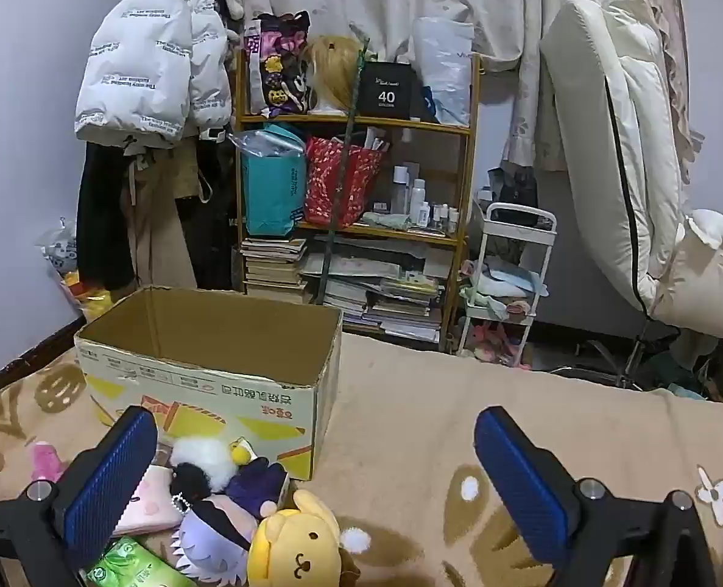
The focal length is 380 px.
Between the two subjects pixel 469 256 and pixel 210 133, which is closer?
pixel 210 133

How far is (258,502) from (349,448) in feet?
0.443

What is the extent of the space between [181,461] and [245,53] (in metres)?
1.074

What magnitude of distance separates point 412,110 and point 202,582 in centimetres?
112.1

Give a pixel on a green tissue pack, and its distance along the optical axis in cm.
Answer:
(142, 582), 17.2 cm

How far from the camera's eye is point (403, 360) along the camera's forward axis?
20.41 inches

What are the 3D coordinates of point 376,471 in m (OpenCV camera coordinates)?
(0.018, 0.171, 0.334)

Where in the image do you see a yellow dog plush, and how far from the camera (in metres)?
[297, 561], 0.199 metres

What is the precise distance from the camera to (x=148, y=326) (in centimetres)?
40.9

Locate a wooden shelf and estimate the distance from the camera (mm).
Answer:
(401, 235), 1084 mm

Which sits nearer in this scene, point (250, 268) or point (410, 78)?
point (410, 78)

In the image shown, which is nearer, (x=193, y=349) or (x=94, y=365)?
(x=94, y=365)

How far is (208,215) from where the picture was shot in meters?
1.171

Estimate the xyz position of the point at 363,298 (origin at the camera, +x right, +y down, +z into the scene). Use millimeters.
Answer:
(6, 14, 1193)

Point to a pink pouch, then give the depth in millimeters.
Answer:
(148, 505), 216 millimeters

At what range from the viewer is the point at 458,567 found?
0.794 ft

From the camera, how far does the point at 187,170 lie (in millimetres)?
1037

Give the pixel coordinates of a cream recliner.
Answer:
(653, 201)

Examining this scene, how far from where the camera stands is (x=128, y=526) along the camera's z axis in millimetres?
199

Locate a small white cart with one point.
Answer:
(507, 274)

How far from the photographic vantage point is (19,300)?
836 mm

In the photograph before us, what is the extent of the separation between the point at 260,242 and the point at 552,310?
1.116 meters

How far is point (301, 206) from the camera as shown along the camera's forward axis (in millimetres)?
1087
